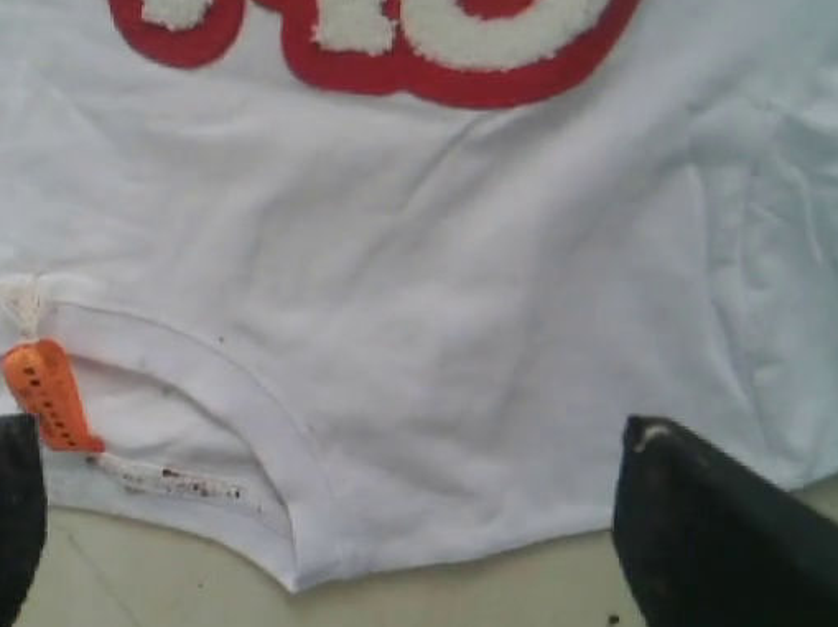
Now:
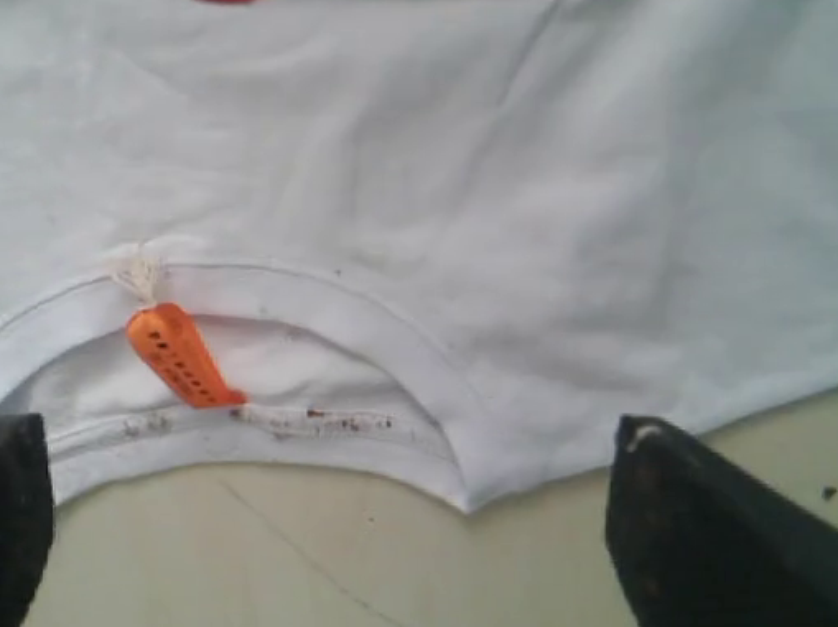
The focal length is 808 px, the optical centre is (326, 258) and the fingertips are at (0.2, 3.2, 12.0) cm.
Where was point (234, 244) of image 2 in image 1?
[127, 294]
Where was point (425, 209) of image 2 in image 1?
[314, 295]
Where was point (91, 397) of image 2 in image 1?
out of view
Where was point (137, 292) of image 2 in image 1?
[21, 324]
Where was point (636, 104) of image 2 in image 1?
[513, 237]
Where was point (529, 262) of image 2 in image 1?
[394, 362]
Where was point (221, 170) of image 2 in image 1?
[130, 221]
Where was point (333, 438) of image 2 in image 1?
[181, 500]
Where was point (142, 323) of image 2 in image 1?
[20, 356]
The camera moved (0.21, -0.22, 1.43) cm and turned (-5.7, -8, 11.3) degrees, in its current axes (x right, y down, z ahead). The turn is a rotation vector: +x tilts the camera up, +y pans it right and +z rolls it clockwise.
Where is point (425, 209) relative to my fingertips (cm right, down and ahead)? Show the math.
In image 1: (314, 295)
Lens distortion: small
Corrected for the turn = (314, 295) rotated by (5.7, 8, -11.3) degrees = (426, 205)
Shift in y = 205 - 209 = -4 px, too small to triangulate
Depth ≈ 24.3 cm
Right of the camera = (x - centre x) · depth / focal length = (425 - 326) · 24.3 / 808 = 3.0 cm
Down from the camera = (y - centre y) · depth / focal length = (209 - 258) · 24.3 / 808 = -1.5 cm
From the fingertips = (right, down, depth) - fingertips = (3.0, -1.5, 24.3) - (0.2, 3.2, 12.0) = (2.8, -4.7, 12.3) cm
If I closed now, would that point be between the fingertips? no
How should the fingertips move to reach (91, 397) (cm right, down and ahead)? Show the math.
In image 1: out of view, so can't triangulate
Depth ≈ 27.9 cm
Right of the camera = (x - centre x) · depth / focal length = (91 - 326) · 27.9 / 808 = -8.1 cm
Down from the camera = (y - centre y) · depth / focal length = (397 - 258) · 27.9 / 808 = 4.8 cm
From the fingertips = (right, down, depth) - fingertips = (-8.1, 4.8, 27.9) - (0.2, 3.2, 12.0) = (-8.3, 1.6, 15.9) cm
If I closed now, would that point be between the fingertips? no
